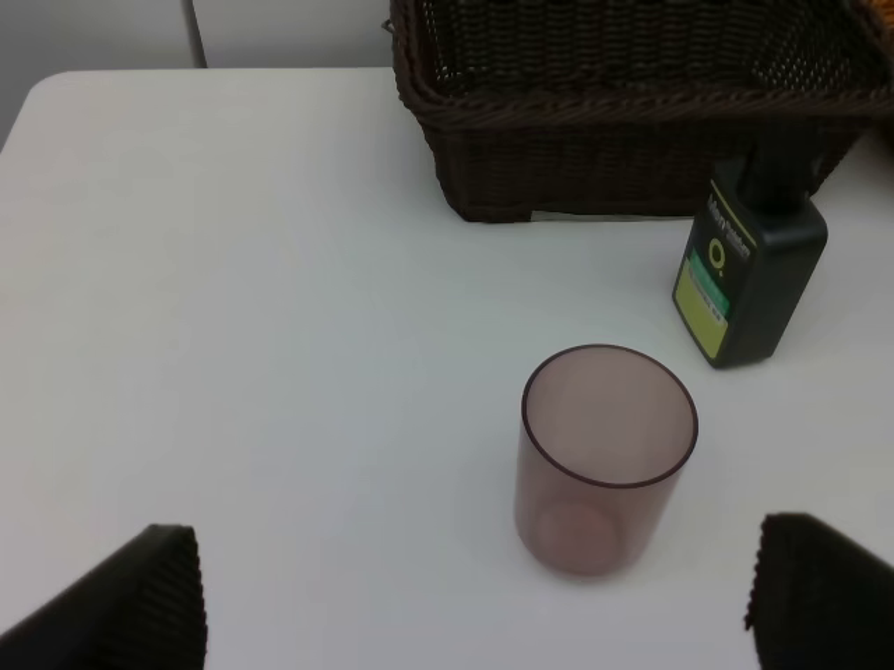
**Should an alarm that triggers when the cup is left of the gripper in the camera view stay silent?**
Yes

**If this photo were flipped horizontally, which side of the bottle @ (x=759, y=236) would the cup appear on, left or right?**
Right

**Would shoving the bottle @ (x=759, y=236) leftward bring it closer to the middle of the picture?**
Yes

